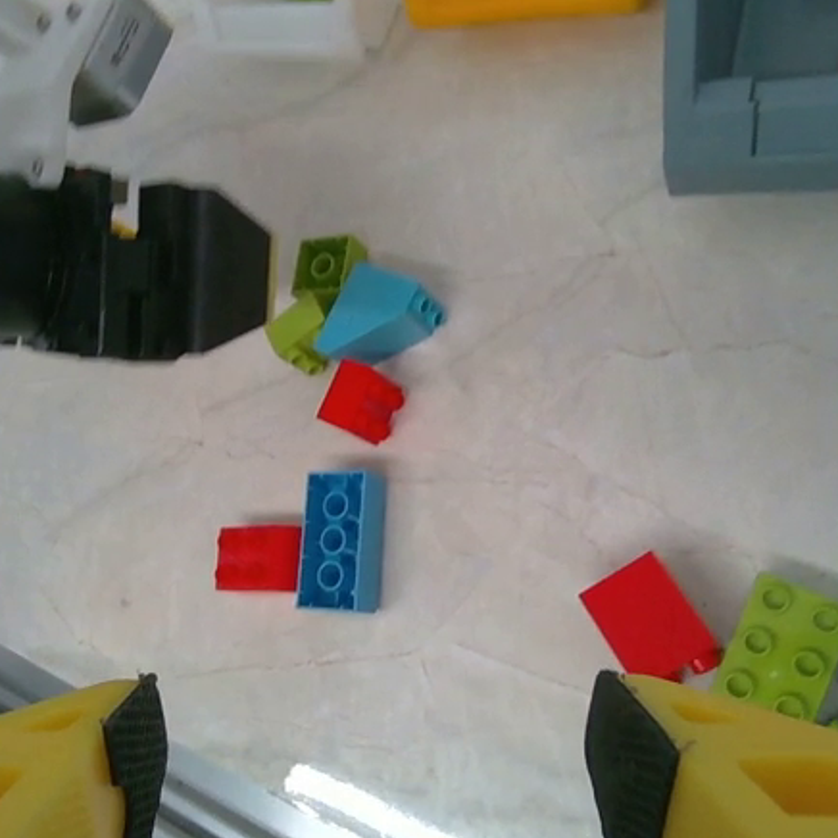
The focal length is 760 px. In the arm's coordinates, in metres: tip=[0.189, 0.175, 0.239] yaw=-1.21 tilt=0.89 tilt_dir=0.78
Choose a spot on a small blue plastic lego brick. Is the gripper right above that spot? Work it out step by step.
Small blue plastic lego brick: at (343, 519)
Where the gripper would land: (640, 697)
Offset right in the image: about -0.119 m
Offset up in the image: about 0.077 m
Image right, in the arm's axes = (cos(yaw), sin(yaw)) = (cos(-1.21), sin(-1.21)) = (0.353, -0.936)
Image up, in the arm's axes = (-sin(yaw), cos(yaw)) = (0.936, 0.353)
Move = offset right * image right + offset up * image up = -0.119 * (0.353, -0.936) + 0.077 * (0.936, 0.353) = (0.030, 0.139) m
Goal = tip + move = (0.189, 0.175) + (0.030, 0.139) = (0.219, 0.314) m
Length of the move = sqrt(0.030^2 + 0.139^2) = 0.142 m
Lined up (within 0.02 m)? 0.142 >= 0.02, so no
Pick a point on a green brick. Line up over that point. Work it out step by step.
Green brick: at (790, 639)
Where the gripper would land: (640, 697)
Offset right in the image: about 0.054 m
Offset up in the image: about 0.018 m
Image right, in the arm's axes = (cos(yaw), sin(yaw)) = (cos(-1.21), sin(-1.21)) = (0.353, -0.936)
Image up, in the arm's axes = (-sin(yaw), cos(yaw)) = (0.936, 0.353)
Move = offset right * image right + offset up * image up = 0.054 * (0.353, -0.936) + 0.018 * (0.936, 0.353) = (0.036, -0.044) m
Goal = tip + move = (0.189, 0.175) + (0.036, -0.044) = (0.225, 0.131) m
Length of the move = sqrt(0.036^2 + (-0.044)^2) = 0.057 m
Lined up to begin with (within 0.02 m)? 0.057 >= 0.02, so no
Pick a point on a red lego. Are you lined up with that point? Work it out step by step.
Red lego: at (650, 625)
Where the gripper would land: (640, 697)
Offset right in the image: about 0.011 m
Offset up in the image: about 0.024 m
Image right, in the arm's axes = (cos(yaw), sin(yaw)) = (cos(-1.21), sin(-1.21)) = (0.353, -0.936)
Image up, in the arm's axes = (-sin(yaw), cos(yaw)) = (0.936, 0.353)
Move = offset right * image right + offset up * image up = 0.011 * (0.353, -0.936) + 0.024 * (0.936, 0.353) = (0.026, -0.002) m
Goal = tip + move = (0.189, 0.175) + (0.026, -0.002) = (0.215, 0.173) m
Length of the move = sqrt(0.026^2 + (-0.002)^2) = 0.026 m
Lined up (within 0.02 m)? 0.026 >= 0.02, so no
